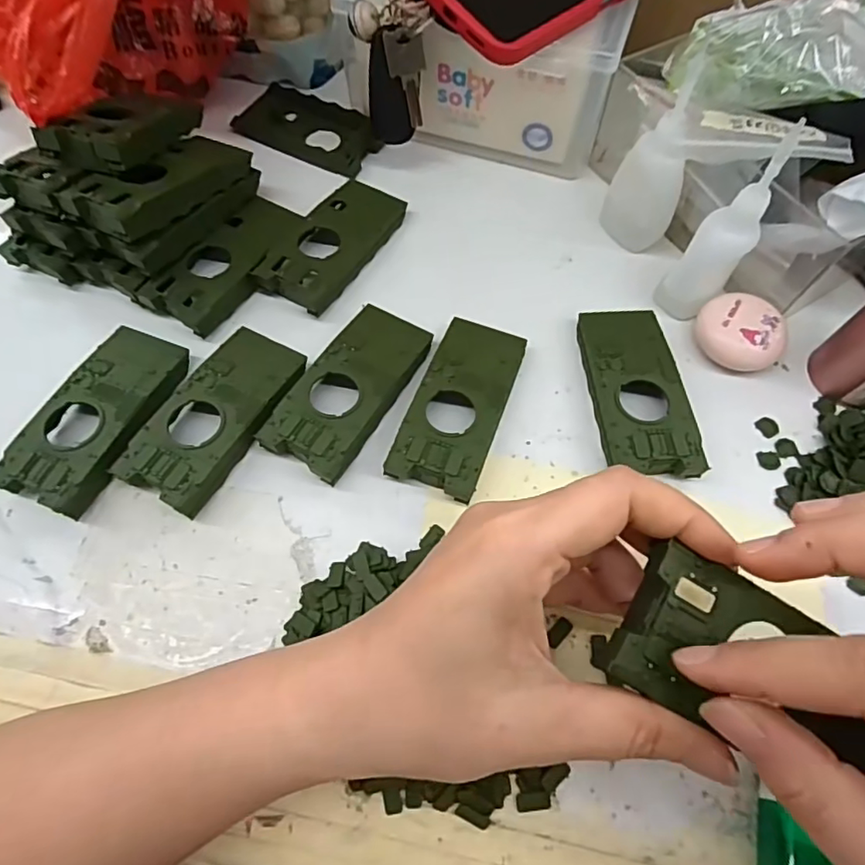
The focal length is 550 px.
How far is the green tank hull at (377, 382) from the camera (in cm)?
30.1
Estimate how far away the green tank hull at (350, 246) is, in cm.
34.6
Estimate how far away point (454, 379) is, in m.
0.288
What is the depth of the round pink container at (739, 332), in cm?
32.0
